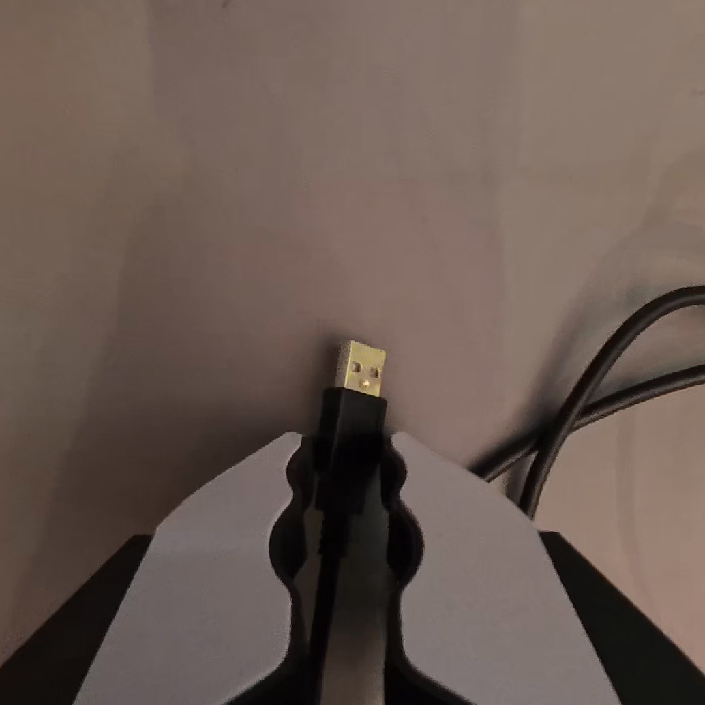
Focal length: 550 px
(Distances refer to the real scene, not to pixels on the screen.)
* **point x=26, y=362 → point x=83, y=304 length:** 22 mm
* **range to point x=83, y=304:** 154 mm
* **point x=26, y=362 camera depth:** 150 mm
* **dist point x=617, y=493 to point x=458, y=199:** 90 mm
